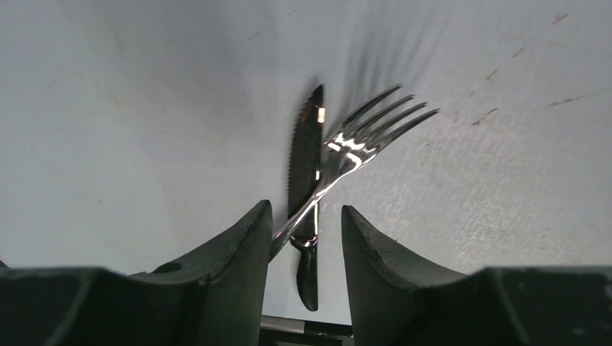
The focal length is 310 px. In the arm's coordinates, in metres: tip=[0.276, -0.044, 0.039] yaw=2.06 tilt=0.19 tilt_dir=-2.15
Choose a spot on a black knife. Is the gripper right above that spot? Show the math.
Black knife: at (303, 155)
Where the gripper would land: (309, 173)
Error right in the picture ≈ -0.004 m
Error up in the picture ≈ 0.012 m
Picture right, in the arm's axes = (cos(yaw), sin(yaw)) = (cos(2.06), sin(2.06)) = (-0.470, 0.883)
Picture up, in the arm's axes = (-sin(yaw), cos(yaw)) = (-0.883, -0.470)
Move = error right × picture right + error up × picture up = -0.004 × (-0.470, 0.883) + 0.012 × (-0.883, -0.470) = (-0.009, -0.009) m
New position = tip + move = (0.276, -0.044) + (-0.009, -0.009) = (0.267, -0.053) m
Length of the move = √((-0.009)² + (-0.009)²) = 0.013 m
Lined up (within 0.02 m)? 0.013 < 0.02, so yes
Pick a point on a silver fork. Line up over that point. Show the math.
Silver fork: at (353, 148)
Where the gripper would land: (309, 173)
Error right in the picture ≈ 0.022 m
Error up in the picture ≈ 0.018 m
Picture right, in the arm's axes = (cos(yaw), sin(yaw)) = (cos(2.06), sin(2.06)) = (-0.470, 0.883)
Picture up, in the arm's axes = (-sin(yaw), cos(yaw)) = (-0.883, -0.470)
Move = error right × picture right + error up × picture up = 0.022 × (-0.470, 0.883) + 0.018 × (-0.883, -0.470) = (-0.026, 0.011) m
New position = tip + move = (0.276, -0.044) + (-0.026, 0.011) = (0.250, -0.033) m
Length of the move = √((-0.026)² + 0.011²) = 0.028 m
Lined up to begin with (within 0.02 m)? 0.028 ≥ 0.02, so no
